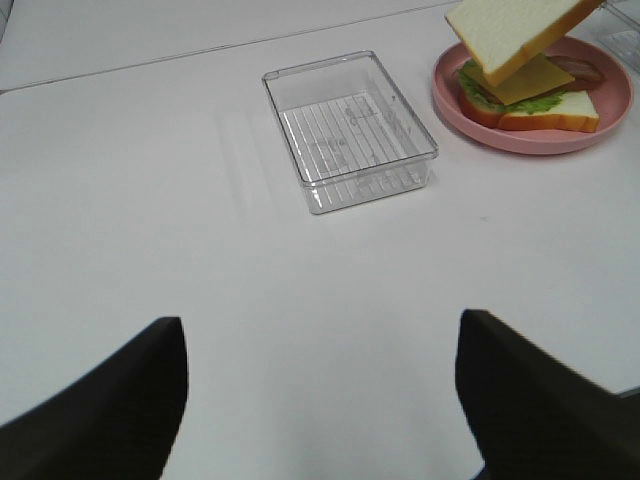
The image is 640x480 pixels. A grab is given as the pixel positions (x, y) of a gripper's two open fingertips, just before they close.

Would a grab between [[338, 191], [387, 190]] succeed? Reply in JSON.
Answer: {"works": false, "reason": "too_narrow"}

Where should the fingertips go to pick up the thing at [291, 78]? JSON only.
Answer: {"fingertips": [[383, 133], [426, 121]]}

